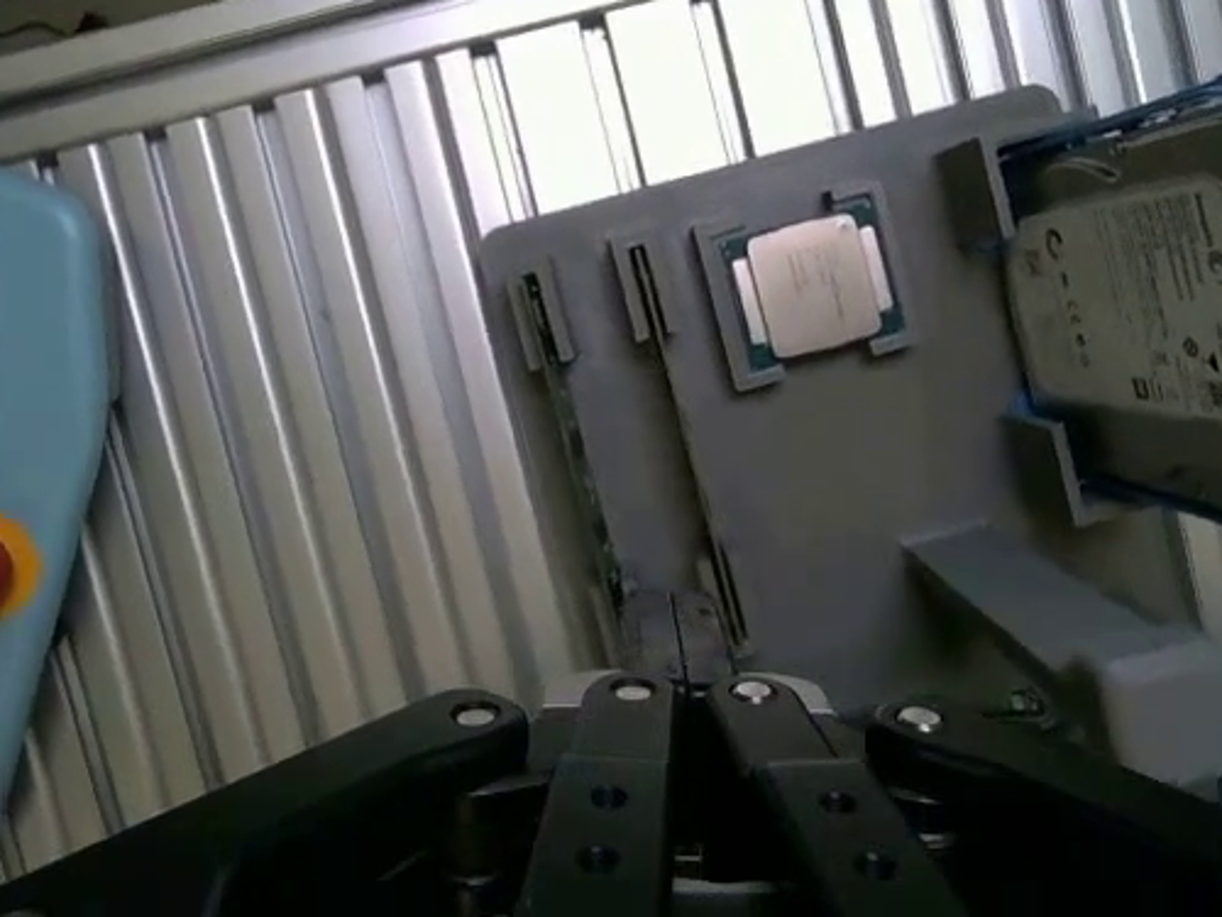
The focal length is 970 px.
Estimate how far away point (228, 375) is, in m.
0.347
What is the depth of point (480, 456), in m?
0.346
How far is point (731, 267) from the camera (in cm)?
32.3
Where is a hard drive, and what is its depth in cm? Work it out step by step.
Location: (1186, 272)
Opposite edges: (1166, 118), (1217, 513)
Size in pixels = √((1217 - 1166)² + (513 - 118)²) = 398 px
True size ≈ 10.2 cm
Distance from the camera = focal length × true size / size in pixels = 970 × 10.2 / 398 = 24.9 cm
